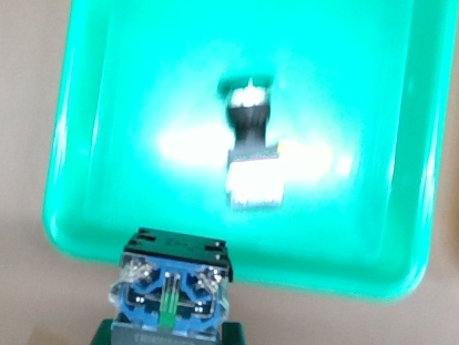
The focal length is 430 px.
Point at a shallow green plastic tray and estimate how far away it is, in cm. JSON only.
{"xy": [338, 9], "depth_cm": 29.9}
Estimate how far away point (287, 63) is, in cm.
30.1
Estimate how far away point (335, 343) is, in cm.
29.6
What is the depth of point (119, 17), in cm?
30.8
